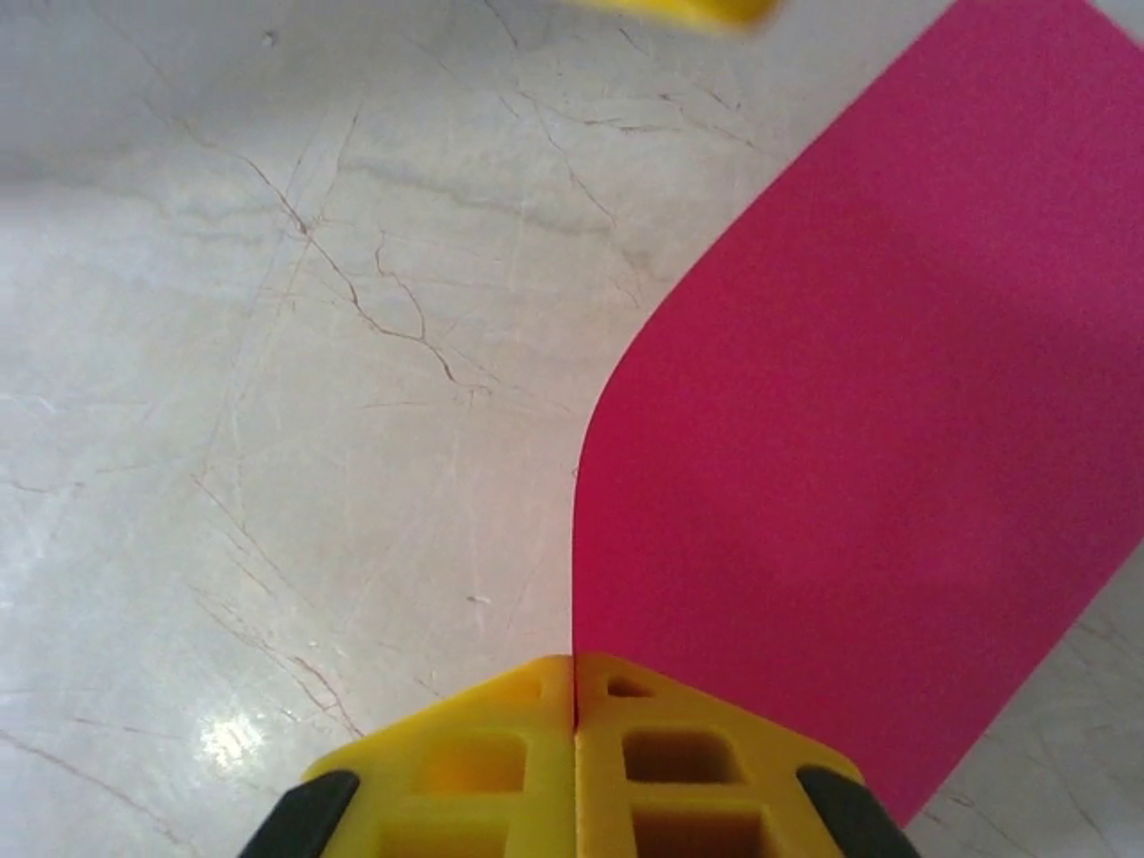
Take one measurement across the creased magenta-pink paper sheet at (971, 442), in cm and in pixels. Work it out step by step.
Actual size ≈ 9.9 cm
Opposite edges: (725, 238), (1118, 564)
Apparent size = √((1118 - 725)² + (564 - 238)²) = 511 px
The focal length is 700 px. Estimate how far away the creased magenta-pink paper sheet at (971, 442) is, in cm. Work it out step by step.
Depth = focal length × actual size / apparent size = 700 × 9.9 / 511 = 13.6 cm
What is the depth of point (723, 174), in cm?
15.7
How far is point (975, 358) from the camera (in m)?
0.138
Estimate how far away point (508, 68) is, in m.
0.167
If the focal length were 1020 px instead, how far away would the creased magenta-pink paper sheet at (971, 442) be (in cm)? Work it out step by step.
Depth = focal length × actual size / apparent size = 1020 × 9.9 / 511 = 19.8 cm
